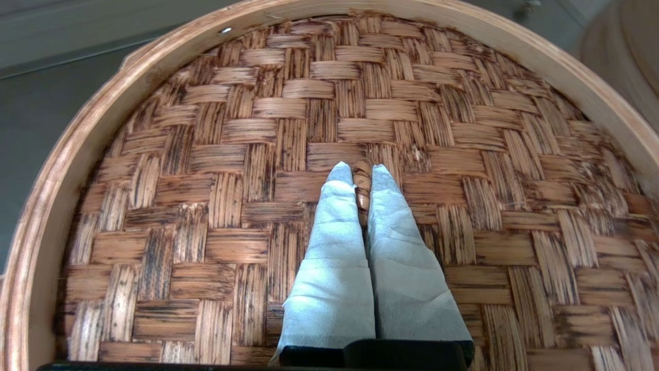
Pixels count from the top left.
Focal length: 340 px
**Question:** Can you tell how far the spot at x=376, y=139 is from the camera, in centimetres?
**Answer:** 15.0

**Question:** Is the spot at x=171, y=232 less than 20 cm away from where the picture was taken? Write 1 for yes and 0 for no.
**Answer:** 1

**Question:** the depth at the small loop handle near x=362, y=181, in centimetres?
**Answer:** 13.9

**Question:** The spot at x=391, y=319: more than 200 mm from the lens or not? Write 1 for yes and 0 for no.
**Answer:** 0

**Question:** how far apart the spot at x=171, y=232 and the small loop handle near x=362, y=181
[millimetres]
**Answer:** 82

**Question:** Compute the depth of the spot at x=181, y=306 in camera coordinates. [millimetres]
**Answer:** 126

